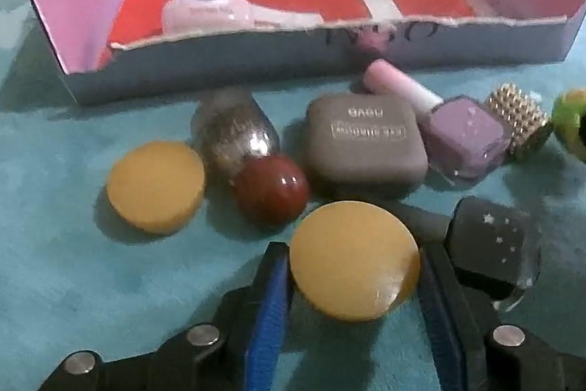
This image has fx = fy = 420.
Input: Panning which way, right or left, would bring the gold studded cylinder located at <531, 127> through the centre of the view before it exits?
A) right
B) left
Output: A)
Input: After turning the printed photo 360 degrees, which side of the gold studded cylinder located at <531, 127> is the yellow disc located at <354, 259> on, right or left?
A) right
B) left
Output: B)
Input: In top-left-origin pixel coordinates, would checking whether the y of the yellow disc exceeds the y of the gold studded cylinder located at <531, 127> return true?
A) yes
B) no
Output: A)
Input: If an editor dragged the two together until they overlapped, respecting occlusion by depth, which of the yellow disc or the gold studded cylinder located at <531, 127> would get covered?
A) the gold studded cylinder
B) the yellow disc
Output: A)
